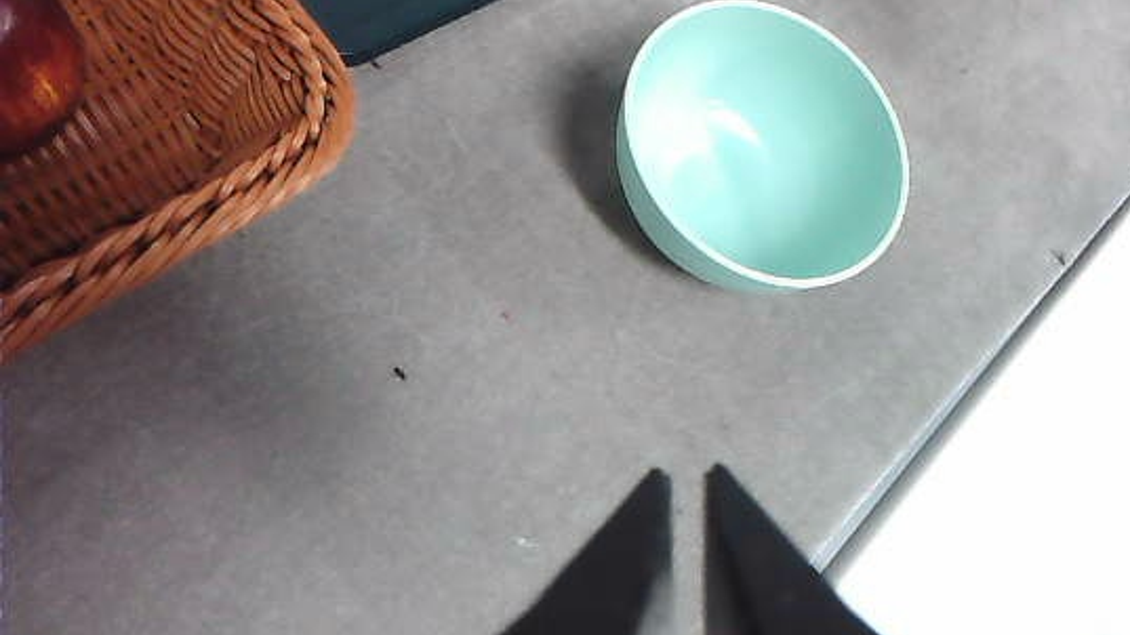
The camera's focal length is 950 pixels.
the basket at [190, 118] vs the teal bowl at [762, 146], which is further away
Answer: The teal bowl.
